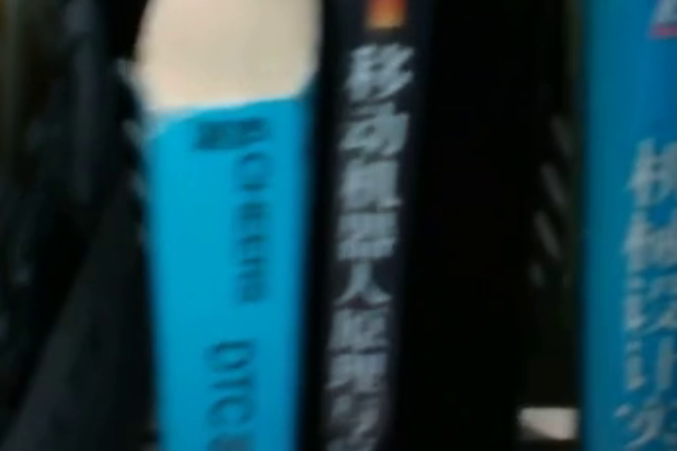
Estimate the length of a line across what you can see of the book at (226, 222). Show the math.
Actual size ≈ 2.2 cm
Opposite edges: (148, 219), (307, 227)
Size in the image = √((307 − 148)² + (227 − 219)²) = 159 px
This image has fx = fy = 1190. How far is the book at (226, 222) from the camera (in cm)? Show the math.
Distance from the camera = focal length × actual size / size in the image = 1190 × 2.2 / 159 = 16.5 cm
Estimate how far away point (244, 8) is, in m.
0.171
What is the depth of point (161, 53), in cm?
16.1
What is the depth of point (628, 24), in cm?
15.2
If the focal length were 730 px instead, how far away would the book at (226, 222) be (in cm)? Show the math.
Distance from the camera = focal length × actual size / size in the image = 730 × 2.2 / 159 = 10.1 cm
